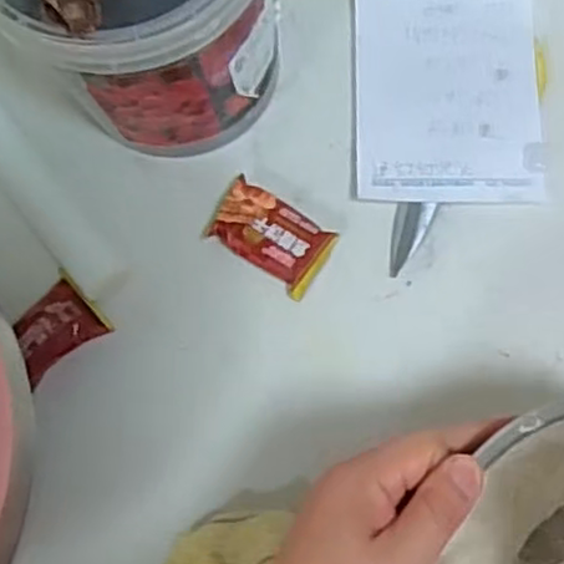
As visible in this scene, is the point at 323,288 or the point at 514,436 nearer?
the point at 514,436

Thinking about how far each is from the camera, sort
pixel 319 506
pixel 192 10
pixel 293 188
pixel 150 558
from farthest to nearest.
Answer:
pixel 293 188, pixel 150 558, pixel 192 10, pixel 319 506

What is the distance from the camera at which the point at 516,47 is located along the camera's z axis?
592 mm

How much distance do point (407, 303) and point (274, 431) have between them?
0.123 metres

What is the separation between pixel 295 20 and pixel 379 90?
8.3cm

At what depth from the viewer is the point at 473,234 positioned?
1.876 ft

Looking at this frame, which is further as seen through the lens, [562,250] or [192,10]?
[562,250]

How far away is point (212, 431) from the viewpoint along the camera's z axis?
1.818ft

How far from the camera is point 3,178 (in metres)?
0.607

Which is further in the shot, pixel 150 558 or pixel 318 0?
pixel 318 0

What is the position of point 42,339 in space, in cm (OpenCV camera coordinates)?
(-15.3, 3.7, 56.3)

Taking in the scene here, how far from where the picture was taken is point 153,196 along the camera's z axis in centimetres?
59.8

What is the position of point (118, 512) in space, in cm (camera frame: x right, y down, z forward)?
(-9.9, 14.1, 53.3)

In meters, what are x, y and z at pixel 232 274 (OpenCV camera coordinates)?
(-0.033, -0.005, 0.579)

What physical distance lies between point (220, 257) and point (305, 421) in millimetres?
125

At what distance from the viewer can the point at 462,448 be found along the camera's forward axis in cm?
40.0

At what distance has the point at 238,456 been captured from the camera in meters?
0.553

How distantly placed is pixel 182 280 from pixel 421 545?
0.912 ft

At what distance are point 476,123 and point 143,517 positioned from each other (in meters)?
0.341

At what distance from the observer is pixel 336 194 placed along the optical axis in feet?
1.946

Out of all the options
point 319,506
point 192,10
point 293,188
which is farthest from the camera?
point 293,188

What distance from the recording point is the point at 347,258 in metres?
0.580

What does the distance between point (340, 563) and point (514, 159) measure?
0.325 m
